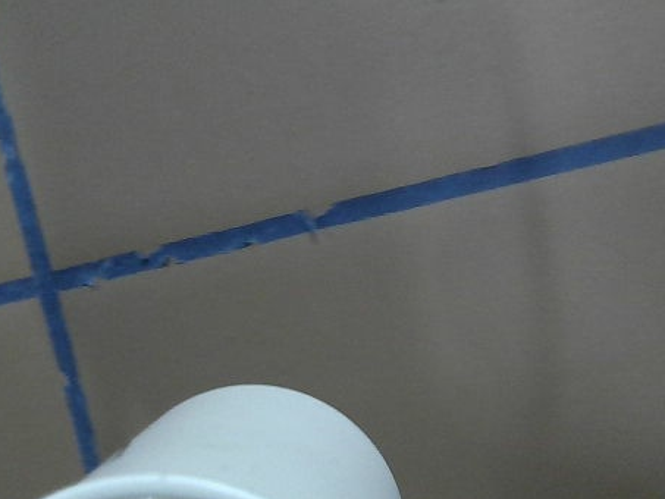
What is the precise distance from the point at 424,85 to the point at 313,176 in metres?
0.057

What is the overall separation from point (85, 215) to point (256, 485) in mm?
197

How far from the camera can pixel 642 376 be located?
26.2 cm

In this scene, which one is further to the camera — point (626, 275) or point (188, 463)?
point (626, 275)

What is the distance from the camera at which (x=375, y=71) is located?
273 millimetres

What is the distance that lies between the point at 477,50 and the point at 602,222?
0.082 metres

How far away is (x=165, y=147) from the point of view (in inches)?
11.29

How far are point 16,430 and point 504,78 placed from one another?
25.7 centimetres

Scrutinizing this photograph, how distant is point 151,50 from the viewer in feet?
0.939

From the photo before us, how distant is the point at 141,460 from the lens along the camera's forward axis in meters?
0.134

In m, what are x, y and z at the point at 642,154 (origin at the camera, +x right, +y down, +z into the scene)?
(0.118, -0.036, 0.259)

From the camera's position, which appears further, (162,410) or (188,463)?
(162,410)

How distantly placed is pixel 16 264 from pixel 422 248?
17.6 cm

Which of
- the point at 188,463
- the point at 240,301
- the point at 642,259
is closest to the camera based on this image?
the point at 188,463

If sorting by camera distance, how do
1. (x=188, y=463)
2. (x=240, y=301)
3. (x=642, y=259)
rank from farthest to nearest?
(x=240, y=301) → (x=642, y=259) → (x=188, y=463)

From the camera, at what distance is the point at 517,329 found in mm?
268

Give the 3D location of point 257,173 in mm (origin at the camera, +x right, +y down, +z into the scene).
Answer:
(-31, -31, 281)

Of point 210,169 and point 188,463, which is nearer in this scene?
point 188,463

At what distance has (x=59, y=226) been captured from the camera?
295 millimetres

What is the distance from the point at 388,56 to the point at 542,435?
16.3cm

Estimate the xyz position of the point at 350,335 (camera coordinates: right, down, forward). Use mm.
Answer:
(7, 35, 278)

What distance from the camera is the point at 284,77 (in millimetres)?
278

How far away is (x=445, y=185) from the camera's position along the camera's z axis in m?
0.269
